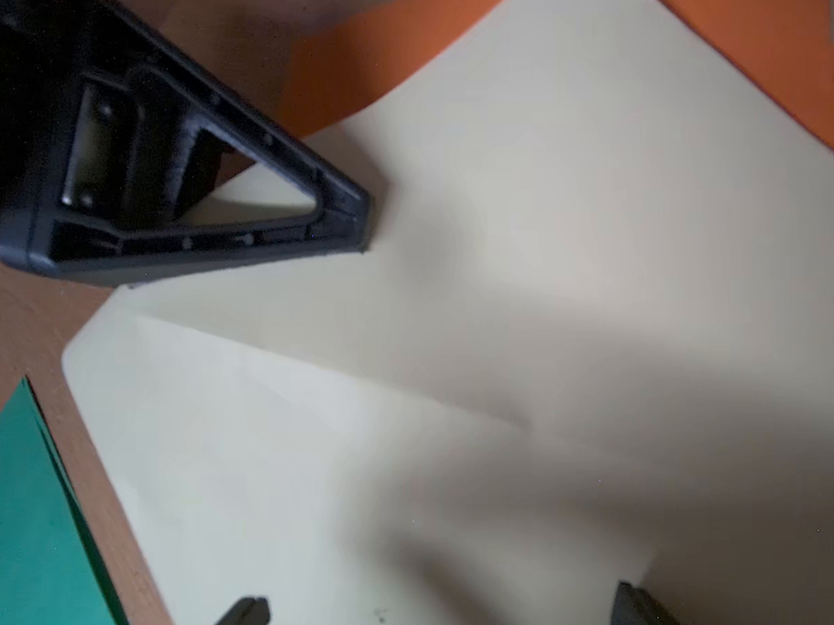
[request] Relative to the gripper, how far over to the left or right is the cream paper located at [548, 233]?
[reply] 3.0 cm right.
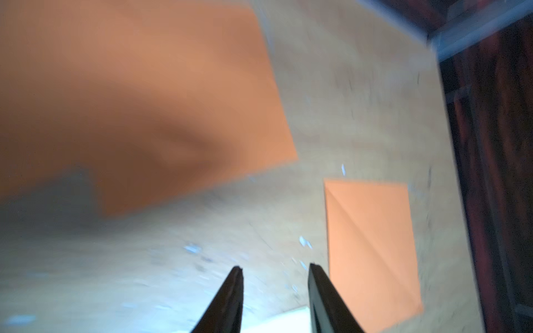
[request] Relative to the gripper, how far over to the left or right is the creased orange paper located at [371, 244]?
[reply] 14.4 cm right.
